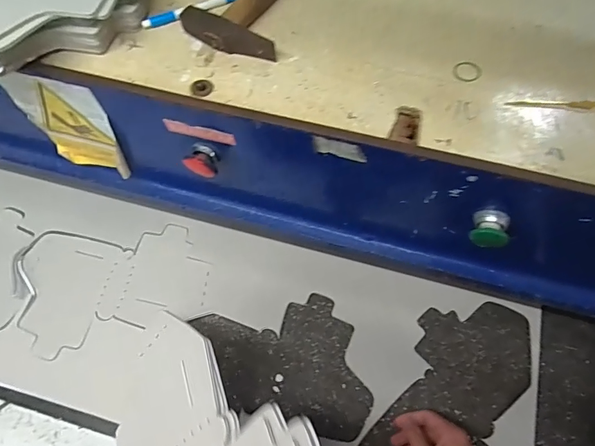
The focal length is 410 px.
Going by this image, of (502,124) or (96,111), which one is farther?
(96,111)

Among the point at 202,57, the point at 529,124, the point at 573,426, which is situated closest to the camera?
the point at 529,124

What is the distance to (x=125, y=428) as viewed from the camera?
0.48 m

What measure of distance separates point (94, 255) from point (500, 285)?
608 mm

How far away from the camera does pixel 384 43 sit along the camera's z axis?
448 millimetres

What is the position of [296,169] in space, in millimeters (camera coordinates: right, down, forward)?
(0, -63, 477)

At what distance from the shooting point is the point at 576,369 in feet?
1.80

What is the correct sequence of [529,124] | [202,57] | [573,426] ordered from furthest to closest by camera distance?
[573,426] > [202,57] > [529,124]

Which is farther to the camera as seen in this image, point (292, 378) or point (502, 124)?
point (292, 378)

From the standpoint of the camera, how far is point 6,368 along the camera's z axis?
612 mm

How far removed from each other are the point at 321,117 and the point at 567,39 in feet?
0.98

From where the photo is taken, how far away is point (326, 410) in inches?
21.81

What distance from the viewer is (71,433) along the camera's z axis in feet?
1.95

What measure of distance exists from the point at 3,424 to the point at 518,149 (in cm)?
74.7

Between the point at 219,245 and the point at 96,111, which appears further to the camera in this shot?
the point at 219,245

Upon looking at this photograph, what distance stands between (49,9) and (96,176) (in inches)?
9.36

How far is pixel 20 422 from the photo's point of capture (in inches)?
23.53

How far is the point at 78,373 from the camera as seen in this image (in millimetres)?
599

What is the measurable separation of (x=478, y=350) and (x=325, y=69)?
439 millimetres

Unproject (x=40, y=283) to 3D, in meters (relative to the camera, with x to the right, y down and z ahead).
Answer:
(-0.393, 0.092, 0.654)

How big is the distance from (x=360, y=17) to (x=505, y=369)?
505 mm

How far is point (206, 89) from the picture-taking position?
0.43 m

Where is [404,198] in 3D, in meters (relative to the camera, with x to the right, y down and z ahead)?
(0.118, -0.026, 0.436)
